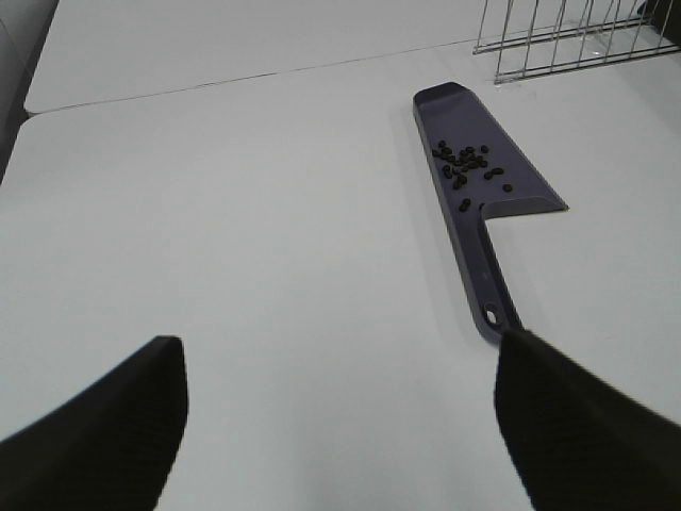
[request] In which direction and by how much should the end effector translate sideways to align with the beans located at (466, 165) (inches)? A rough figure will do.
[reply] 5 right
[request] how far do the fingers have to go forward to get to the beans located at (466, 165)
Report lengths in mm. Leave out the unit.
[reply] 393
